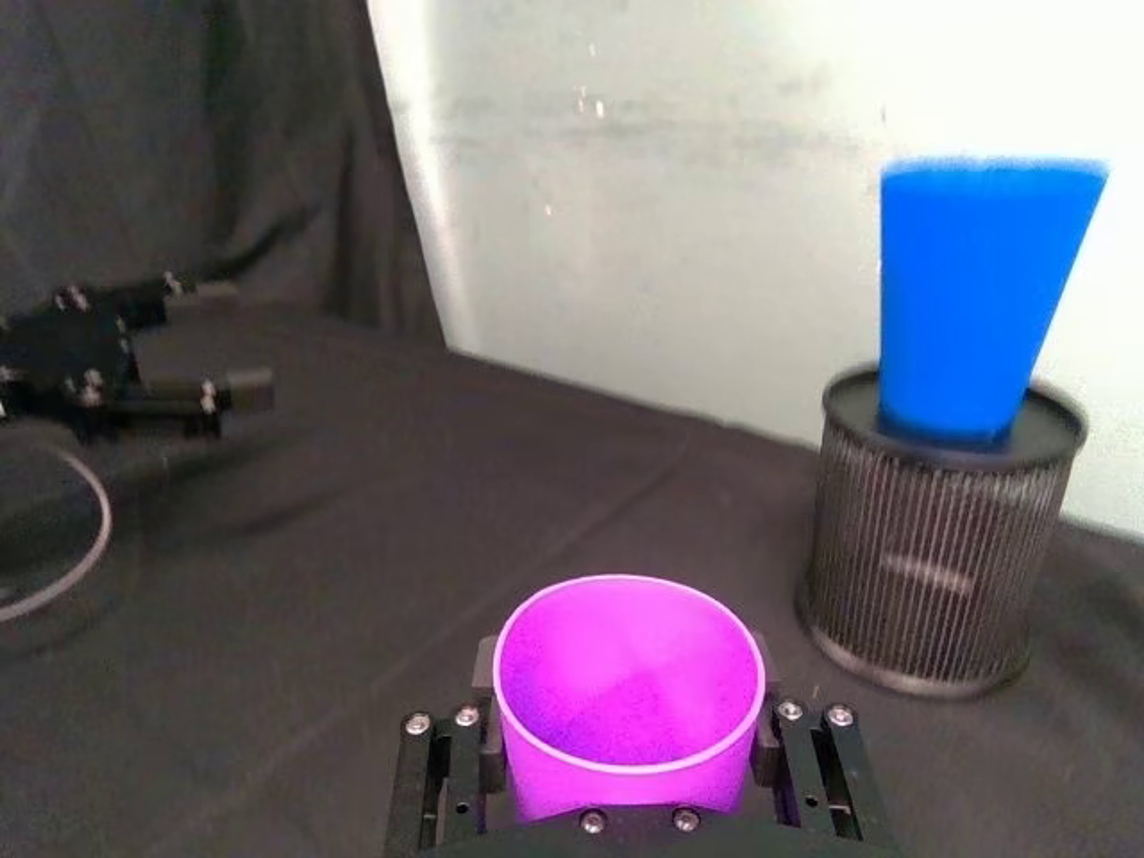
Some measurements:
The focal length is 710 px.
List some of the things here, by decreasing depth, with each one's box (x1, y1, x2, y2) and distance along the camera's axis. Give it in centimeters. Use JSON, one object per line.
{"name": "black mesh container", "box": [799, 370, 1085, 697], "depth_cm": 23.6}
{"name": "blue cup", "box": [879, 159, 1106, 442], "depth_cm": 20.5}

